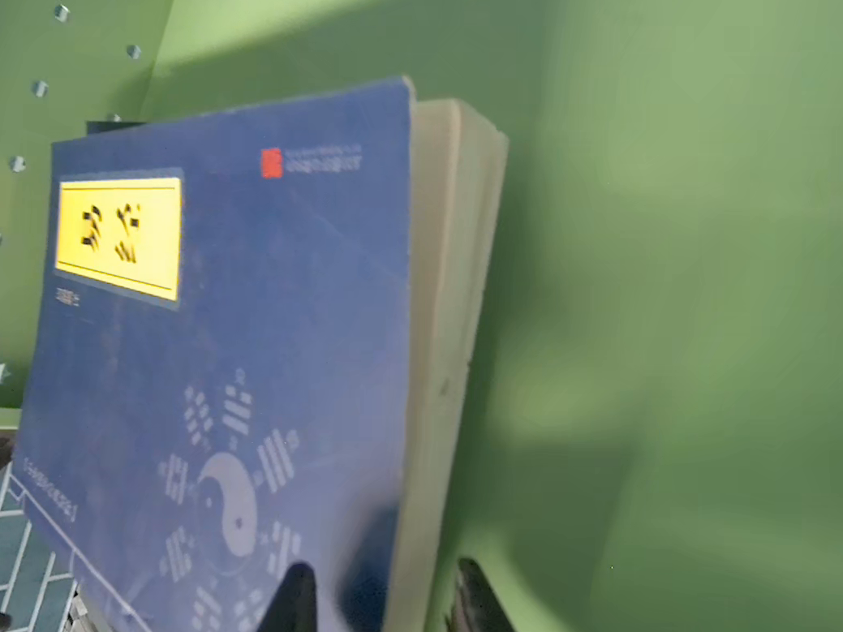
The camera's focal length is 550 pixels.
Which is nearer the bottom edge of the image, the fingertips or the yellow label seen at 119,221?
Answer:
the fingertips
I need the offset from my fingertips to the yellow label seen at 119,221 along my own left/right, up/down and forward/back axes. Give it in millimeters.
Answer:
left: 74 millimeters; up: 26 millimeters; forward: 94 millimeters
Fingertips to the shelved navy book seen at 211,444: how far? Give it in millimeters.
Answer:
49 millimeters
